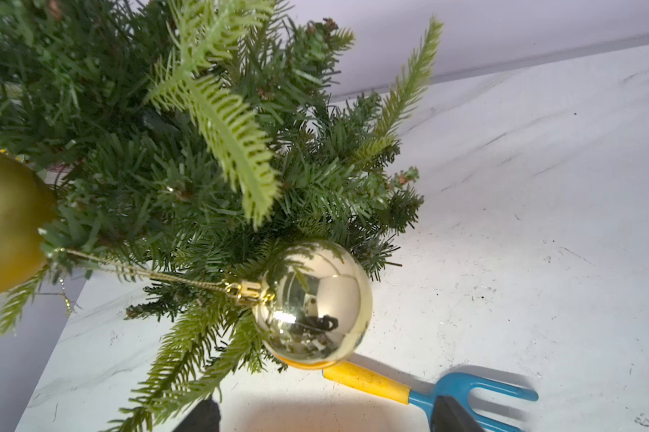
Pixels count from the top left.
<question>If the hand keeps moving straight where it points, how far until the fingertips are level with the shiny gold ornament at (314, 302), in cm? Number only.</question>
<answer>4.6</answer>
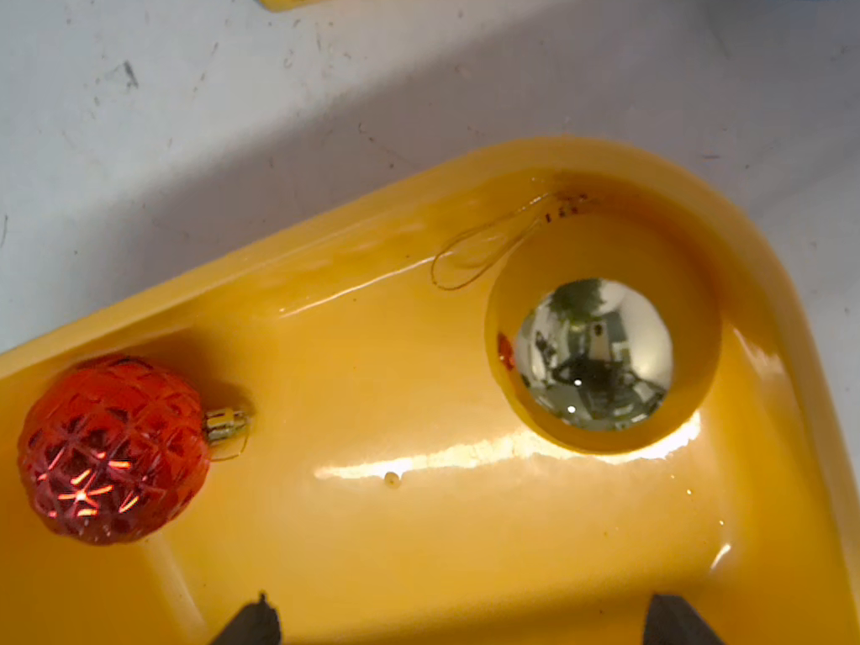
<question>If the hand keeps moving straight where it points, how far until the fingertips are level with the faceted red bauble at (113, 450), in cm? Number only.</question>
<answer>7.5</answer>
